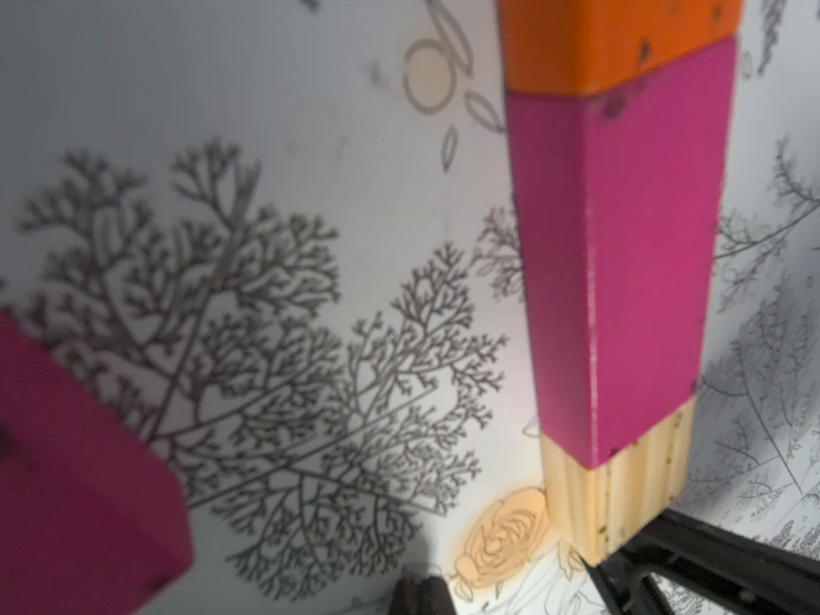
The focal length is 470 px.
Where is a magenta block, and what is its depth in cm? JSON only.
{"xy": [618, 158], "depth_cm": 5.8}
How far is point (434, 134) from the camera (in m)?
0.061
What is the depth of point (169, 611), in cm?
6.8
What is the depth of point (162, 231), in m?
0.050
